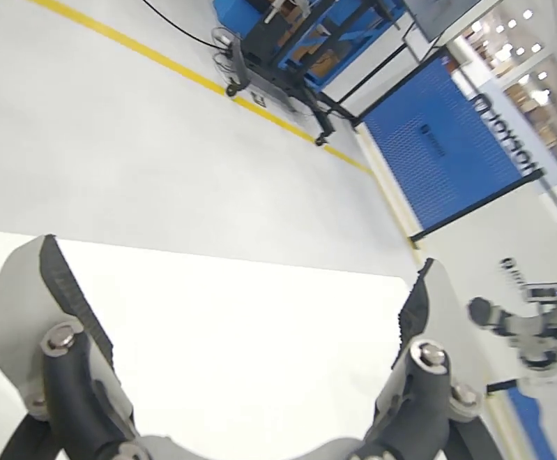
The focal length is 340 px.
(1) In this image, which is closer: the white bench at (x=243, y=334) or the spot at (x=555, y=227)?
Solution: white bench at (x=243, y=334)
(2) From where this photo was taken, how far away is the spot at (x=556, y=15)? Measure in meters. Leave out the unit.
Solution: 4.28
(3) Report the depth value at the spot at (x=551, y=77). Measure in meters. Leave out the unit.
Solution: 4.48
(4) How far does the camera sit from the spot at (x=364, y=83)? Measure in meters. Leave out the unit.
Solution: 3.51
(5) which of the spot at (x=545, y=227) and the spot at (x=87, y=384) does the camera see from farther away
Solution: spot at (x=545, y=227)
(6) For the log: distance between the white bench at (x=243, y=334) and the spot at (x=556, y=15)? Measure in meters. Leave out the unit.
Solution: 5.97
